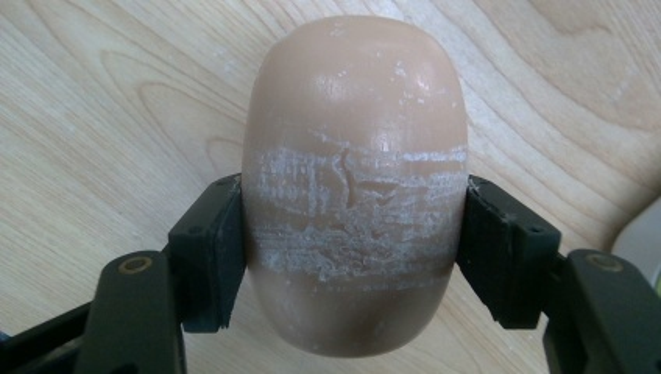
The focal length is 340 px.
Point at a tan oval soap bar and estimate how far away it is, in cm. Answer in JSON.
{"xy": [354, 179], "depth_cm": 7.0}
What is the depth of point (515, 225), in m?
0.071
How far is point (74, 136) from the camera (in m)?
0.123
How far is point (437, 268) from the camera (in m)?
0.081
